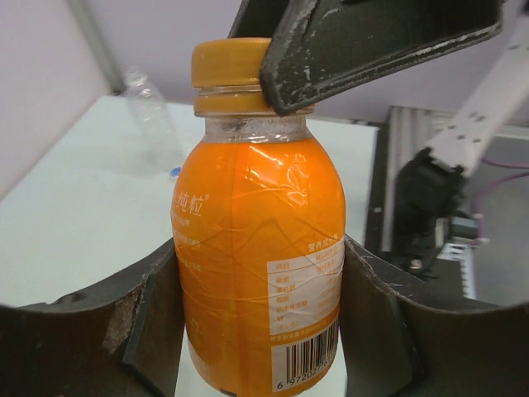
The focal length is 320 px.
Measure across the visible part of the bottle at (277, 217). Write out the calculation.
Real size ≈ 5.7 cm
Endpoints: (171, 217), (345, 217)
Size in pixels = 345 − 171 = 174 px
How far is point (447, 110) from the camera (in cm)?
70.4
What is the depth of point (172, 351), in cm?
11.1
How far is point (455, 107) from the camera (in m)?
0.691
